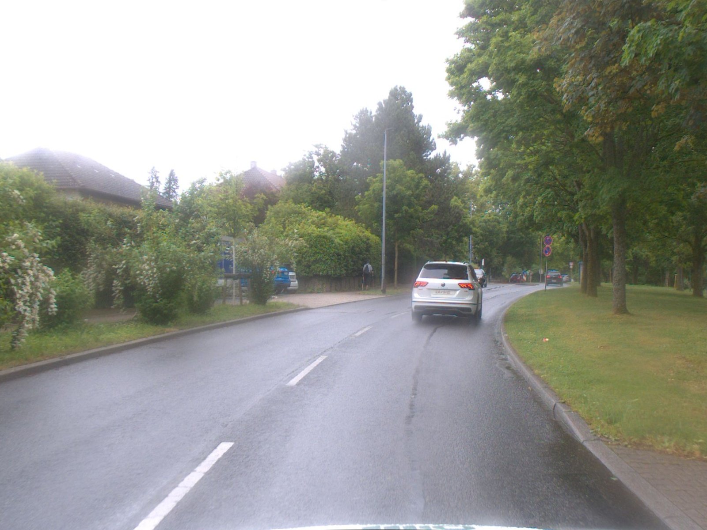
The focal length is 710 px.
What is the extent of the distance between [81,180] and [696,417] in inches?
1614

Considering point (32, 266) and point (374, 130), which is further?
point (374, 130)

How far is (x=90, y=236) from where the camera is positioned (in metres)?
18.0

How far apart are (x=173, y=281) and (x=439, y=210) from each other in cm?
3560

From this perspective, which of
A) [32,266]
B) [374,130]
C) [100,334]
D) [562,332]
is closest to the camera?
[32,266]

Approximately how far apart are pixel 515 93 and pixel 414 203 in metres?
24.9

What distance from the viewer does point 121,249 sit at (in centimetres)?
1597

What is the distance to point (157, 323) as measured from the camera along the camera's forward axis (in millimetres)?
15910

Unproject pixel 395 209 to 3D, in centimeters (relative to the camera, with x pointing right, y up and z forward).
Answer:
(246, 311, 4168)

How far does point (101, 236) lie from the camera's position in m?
18.5

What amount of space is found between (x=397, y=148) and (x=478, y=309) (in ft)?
100.0

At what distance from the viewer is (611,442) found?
6225mm

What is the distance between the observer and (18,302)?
950 cm

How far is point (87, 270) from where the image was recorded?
15.5m

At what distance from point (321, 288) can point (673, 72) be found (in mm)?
29300

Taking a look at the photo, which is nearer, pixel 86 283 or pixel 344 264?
pixel 86 283

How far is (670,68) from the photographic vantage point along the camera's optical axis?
8.84 m

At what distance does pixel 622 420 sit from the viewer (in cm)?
674

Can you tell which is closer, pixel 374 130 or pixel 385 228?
pixel 385 228

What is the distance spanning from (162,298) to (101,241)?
4.79m

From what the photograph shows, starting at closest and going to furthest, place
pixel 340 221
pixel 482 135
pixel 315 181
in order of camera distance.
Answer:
pixel 482 135 → pixel 340 221 → pixel 315 181

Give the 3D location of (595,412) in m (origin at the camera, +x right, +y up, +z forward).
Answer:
(2.42, -1.41, 7.05)

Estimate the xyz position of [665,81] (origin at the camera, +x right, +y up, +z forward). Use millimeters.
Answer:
(4127, 2315, 9262)
